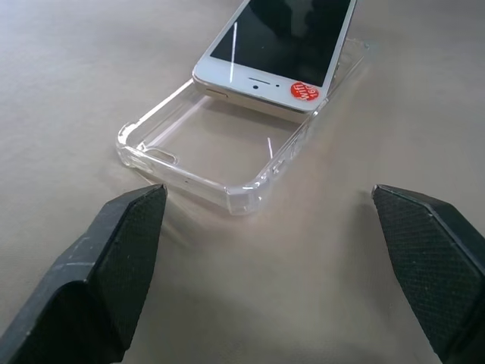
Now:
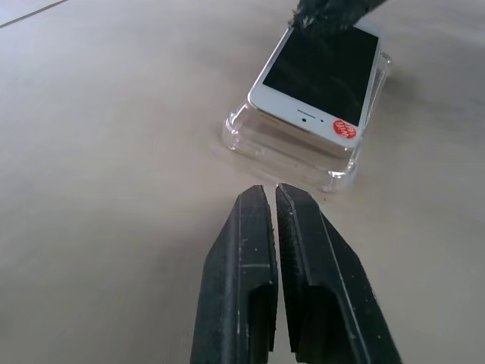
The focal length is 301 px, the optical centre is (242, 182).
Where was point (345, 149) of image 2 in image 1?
moved
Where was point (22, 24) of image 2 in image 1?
out of view
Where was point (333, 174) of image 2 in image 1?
moved
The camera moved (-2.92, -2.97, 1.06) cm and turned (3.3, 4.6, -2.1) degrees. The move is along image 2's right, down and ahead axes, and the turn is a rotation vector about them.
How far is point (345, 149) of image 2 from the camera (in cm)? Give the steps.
In image 1: it moved, so can't triangulate
Depth by eye ≈ 12.9 cm
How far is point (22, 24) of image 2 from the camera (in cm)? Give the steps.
In image 1: out of view, so can't triangulate
Depth by eye ≈ 17.0 cm
